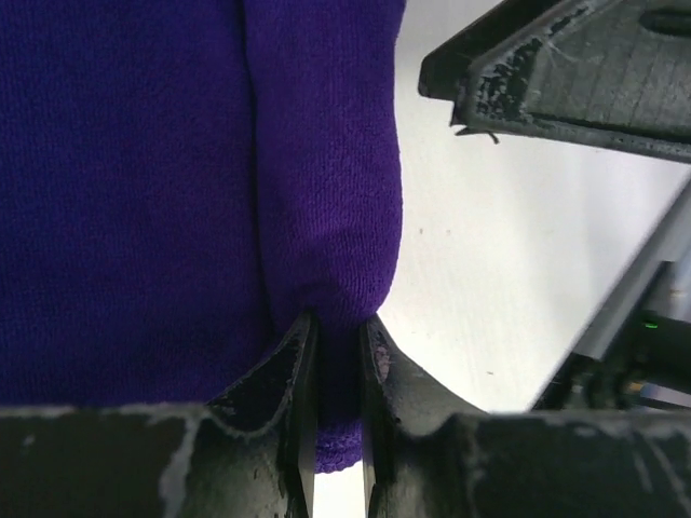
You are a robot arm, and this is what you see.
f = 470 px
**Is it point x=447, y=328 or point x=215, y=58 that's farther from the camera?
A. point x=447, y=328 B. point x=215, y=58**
A.

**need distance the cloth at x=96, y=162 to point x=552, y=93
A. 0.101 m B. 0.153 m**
A.

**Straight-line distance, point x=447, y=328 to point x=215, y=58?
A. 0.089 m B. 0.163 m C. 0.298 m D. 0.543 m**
B.

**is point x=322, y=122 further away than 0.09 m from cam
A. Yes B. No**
A.

